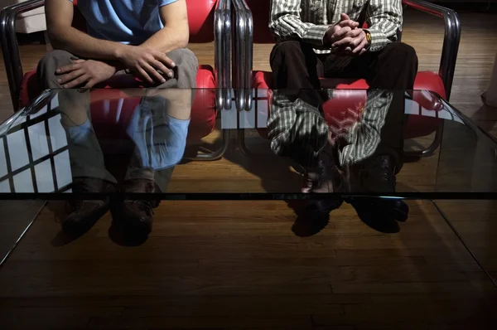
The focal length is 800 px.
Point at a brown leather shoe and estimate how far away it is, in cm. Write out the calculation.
Location: (139, 207)
Endpoints: (137, 230), (142, 179)
Size in pixels = sqrt((142 - 137)**2 + (230 - 179)**2) = 51 px
Actual size ~ 13.3 cm
Depth = focal length * actual size / size in pixels = 800 * 13.3 / 51 = 208.6 cm
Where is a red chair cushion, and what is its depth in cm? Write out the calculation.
Location: (128, 105)
Endpoints: (21, 94), (214, 107)
Size in pixels = sqrt((214 - 21)**2 + (107 - 94)**2) = 193 px
Actual size ~ 52.7 cm
Depth = focal length * actual size / size in pixels = 800 * 52.7 / 193 = 218.4 cm
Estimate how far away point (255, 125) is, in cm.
207.3
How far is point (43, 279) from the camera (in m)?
1.962
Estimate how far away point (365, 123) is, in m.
2.066
